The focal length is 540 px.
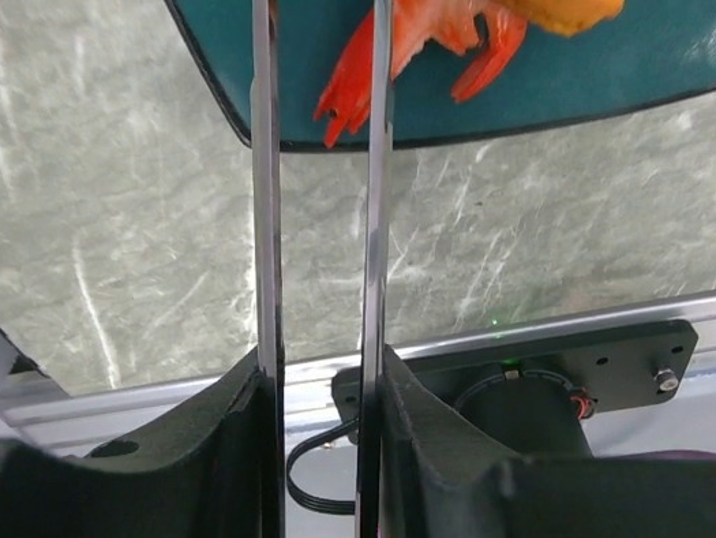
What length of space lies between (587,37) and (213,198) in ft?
0.48

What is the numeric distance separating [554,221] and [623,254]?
4.5 cm

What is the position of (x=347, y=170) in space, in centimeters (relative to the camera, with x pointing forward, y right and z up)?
(21.5, -0.4, 3.9)

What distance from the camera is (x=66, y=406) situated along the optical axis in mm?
313

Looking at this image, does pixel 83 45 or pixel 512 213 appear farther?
pixel 512 213

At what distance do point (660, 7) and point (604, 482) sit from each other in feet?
0.58

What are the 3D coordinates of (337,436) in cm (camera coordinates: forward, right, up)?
(31.5, -1.2, -10.0)

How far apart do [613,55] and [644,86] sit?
0.01m

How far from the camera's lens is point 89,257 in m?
0.24

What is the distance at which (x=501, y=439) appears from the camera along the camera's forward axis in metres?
0.27

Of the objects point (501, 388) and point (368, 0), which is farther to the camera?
point (501, 388)

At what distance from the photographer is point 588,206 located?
23.4cm

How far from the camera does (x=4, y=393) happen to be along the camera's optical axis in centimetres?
31.5

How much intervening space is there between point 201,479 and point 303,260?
0.19 m

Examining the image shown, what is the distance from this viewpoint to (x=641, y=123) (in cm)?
20.8

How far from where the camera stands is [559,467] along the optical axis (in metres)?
0.03

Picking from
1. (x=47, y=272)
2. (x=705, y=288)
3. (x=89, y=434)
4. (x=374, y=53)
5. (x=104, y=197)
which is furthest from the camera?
(x=89, y=434)

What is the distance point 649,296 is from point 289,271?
0.607 ft

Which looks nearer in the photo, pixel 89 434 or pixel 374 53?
pixel 374 53

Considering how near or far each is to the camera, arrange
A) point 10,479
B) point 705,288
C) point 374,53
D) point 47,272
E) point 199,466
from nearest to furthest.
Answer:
point 10,479 → point 199,466 → point 374,53 → point 47,272 → point 705,288

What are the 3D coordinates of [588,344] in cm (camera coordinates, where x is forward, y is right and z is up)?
(28.8, 12.5, -4.1)

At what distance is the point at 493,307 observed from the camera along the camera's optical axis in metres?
0.27

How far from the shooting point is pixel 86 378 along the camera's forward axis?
29.8cm
